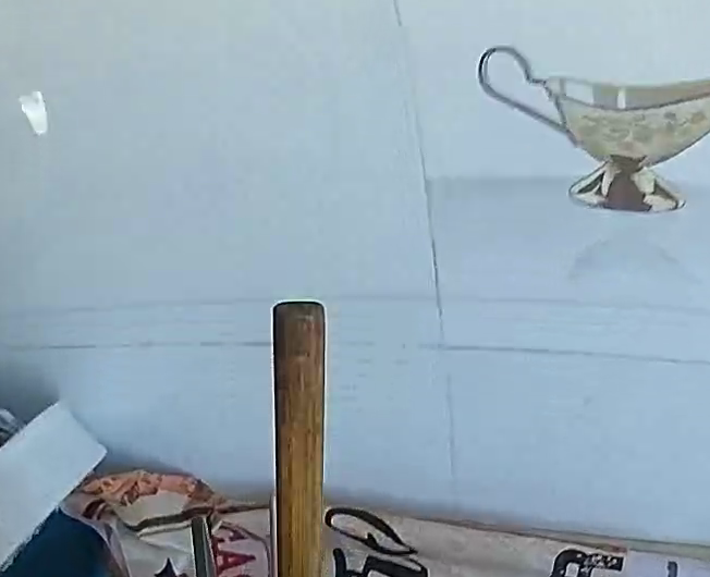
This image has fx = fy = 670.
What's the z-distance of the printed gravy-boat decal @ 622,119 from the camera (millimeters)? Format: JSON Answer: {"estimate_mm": 291}
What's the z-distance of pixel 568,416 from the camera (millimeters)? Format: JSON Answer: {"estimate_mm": 361}
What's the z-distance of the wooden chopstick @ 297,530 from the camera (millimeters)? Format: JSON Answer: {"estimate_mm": 102}
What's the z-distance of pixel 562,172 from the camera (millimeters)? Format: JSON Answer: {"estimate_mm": 311}
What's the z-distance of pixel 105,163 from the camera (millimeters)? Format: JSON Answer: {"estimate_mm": 381}
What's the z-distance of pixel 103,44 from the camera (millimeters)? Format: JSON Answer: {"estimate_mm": 347}
